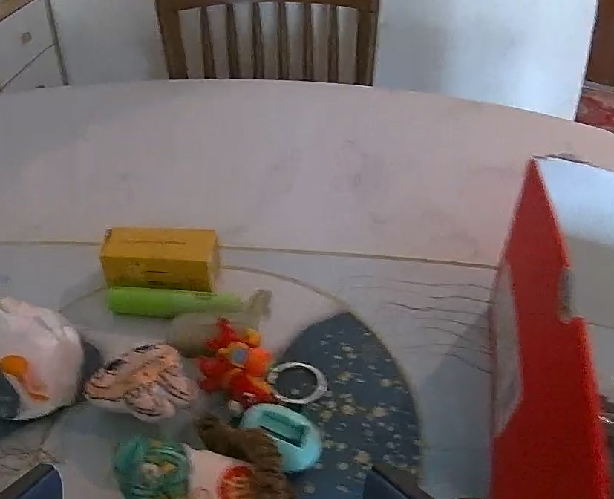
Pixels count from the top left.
<question>I want to know how far the dark blue speckled round mat located at (368,380) is from the camera.</question>
<answer>29.6cm</answer>
<question>What distance is pixel (513,21) from the camera at?</question>
<answer>116.1cm</answer>
<question>Depth to the yellow rectangular carton located at (160,258), please.</question>
<answer>32.2cm</answer>
<question>Let me know the depth of pixel (588,424).</question>
<answer>15.6cm</answer>
<question>Work out how far pixel (609,71) is from the camera's viewpoint.</question>
<answer>272.3cm</answer>
<question>Find out if pixel (123,422) is farther than 61cm from the camera</question>
<answer>no</answer>
<question>Is pixel (220,216) more in the foreground than pixel (355,382)?</question>
<answer>no</answer>
